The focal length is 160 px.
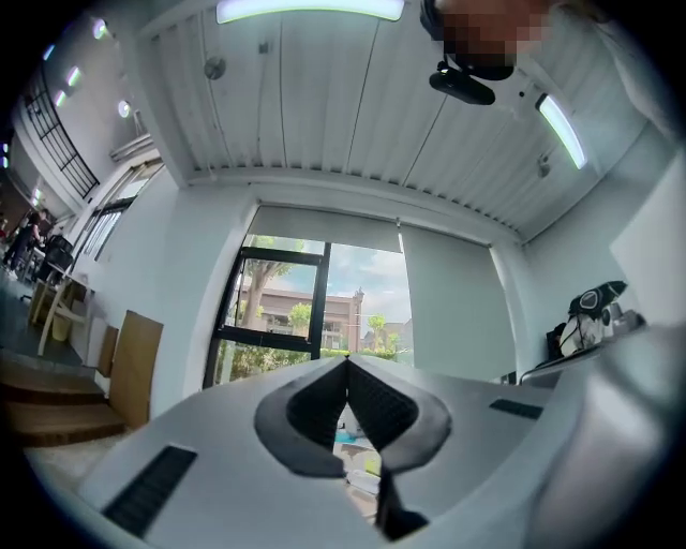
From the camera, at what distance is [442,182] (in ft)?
5.43

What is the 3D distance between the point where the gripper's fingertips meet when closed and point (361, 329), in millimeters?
1346

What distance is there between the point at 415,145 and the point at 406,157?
0.520 feet

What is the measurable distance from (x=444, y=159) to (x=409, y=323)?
1.80m

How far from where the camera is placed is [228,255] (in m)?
1.31

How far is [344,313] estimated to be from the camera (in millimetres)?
1415

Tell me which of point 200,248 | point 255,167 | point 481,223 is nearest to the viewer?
point 200,248

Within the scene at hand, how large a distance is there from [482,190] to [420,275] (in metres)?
1.52

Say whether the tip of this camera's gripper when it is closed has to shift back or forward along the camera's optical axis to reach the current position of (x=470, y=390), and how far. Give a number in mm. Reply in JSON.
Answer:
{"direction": "back", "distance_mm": 63}

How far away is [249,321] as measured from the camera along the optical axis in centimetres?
130.9

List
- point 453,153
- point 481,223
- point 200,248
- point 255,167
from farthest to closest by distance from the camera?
point 481,223 > point 255,167 > point 453,153 > point 200,248

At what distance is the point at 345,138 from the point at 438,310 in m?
1.98

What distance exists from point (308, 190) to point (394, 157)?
1.02m

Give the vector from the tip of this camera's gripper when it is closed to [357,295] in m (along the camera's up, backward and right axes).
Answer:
(-0.134, -1.382, 0.133)

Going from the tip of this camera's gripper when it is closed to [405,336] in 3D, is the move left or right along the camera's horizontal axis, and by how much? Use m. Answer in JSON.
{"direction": "right", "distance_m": 0.572}

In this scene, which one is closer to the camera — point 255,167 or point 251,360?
point 251,360

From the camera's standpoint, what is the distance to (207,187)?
59.23 inches

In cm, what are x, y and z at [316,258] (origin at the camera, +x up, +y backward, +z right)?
(16.2, -158.8, -25.3)

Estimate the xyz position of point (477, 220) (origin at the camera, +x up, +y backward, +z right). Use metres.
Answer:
(0.783, -1.848, 1.922)

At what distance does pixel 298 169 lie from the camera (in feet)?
5.40

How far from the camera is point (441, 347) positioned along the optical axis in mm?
1318

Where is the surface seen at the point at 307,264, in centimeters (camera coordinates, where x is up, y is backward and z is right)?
(11.0, -158.8, -35.0)

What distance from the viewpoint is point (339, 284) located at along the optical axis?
4.969ft

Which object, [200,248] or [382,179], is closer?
[200,248]

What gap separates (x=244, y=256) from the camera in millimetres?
1489

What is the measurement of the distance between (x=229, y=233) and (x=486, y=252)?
333.4cm

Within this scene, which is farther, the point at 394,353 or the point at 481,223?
the point at 481,223
